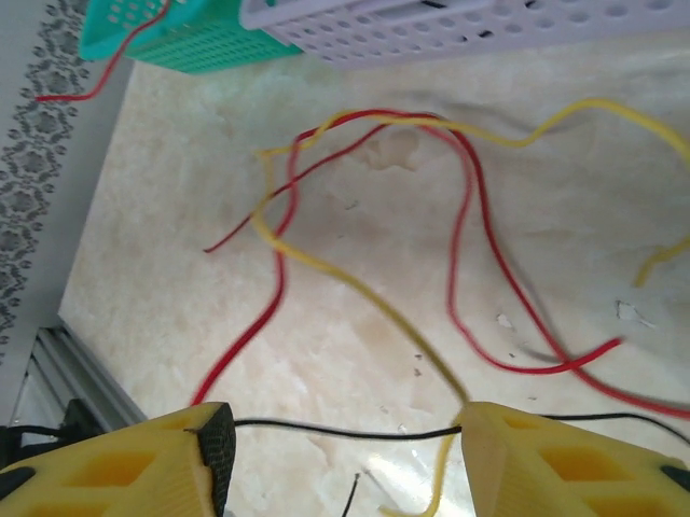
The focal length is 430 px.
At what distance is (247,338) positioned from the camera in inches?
12.97

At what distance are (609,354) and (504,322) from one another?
0.152 feet

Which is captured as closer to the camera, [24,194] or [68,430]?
[68,430]

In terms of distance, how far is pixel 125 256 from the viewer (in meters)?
0.50

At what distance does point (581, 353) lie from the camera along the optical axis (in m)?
0.18

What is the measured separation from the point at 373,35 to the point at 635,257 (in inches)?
7.12

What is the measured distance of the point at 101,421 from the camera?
1.508 ft

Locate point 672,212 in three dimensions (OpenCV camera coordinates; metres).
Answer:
(0.134, -0.021, 0.172)

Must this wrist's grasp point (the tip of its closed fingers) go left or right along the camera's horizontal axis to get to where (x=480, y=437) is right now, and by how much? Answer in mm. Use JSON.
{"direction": "right", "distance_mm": 25}

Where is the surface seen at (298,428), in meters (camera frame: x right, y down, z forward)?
(-0.031, 0.109, 0.279)

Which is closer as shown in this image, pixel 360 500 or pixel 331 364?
pixel 360 500

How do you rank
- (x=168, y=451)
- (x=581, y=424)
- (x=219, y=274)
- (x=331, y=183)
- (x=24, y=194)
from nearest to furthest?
(x=168, y=451) < (x=581, y=424) < (x=331, y=183) < (x=219, y=274) < (x=24, y=194)

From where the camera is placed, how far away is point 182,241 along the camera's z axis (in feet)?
1.38

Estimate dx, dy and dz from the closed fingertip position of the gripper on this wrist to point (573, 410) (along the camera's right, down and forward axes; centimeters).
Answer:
(9.8, 2.9, 8.8)

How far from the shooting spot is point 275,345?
308mm

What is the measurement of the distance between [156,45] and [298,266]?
0.750ft

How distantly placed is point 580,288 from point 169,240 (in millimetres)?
383

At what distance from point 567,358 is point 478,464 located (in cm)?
12.6

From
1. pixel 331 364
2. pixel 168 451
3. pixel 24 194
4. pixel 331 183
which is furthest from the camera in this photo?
pixel 24 194

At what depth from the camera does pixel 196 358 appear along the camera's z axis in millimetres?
368

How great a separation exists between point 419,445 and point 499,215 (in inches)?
5.01

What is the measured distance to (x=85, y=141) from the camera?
0.64m

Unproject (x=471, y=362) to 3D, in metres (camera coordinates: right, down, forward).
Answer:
(0.064, 0.050, 0.214)

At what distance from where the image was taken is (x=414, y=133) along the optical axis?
0.26m

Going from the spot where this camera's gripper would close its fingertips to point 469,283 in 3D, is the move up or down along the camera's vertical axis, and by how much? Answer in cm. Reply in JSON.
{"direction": "up", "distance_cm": 2.4}

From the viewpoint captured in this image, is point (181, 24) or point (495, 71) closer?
point (495, 71)

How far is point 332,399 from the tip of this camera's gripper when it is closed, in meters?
0.18
